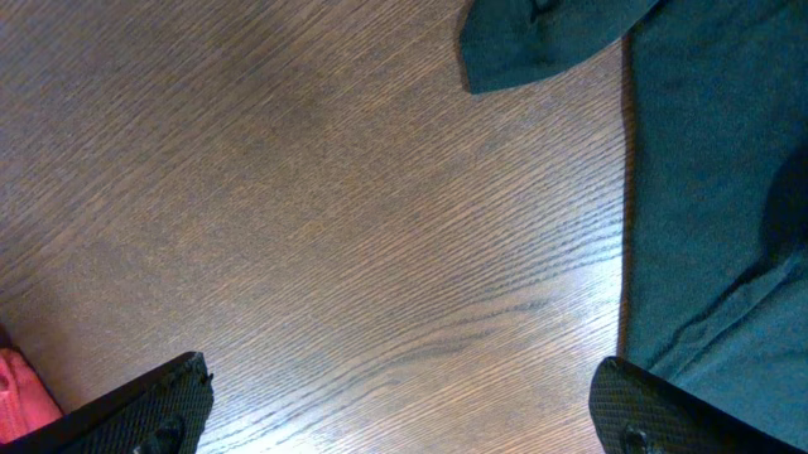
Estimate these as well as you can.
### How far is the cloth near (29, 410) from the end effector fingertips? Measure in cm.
The cloth near (29, 410) sits 30.4 cm from the gripper's fingertips.

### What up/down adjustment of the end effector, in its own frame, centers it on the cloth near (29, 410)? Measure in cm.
The gripper's vertical error to the cloth near (29, 410), expressed in its own frame, is 14.6 cm down.

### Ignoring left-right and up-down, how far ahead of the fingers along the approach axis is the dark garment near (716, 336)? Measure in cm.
The fingertips would draw level with the dark garment near (716, 336) after a forward move of 10.1 cm.

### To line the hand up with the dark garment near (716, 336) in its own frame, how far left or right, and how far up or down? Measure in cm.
The alignment correction needed for the dark garment near (716, 336) in the end effector's frame is 16.7 cm to the right and 7.2 cm down.

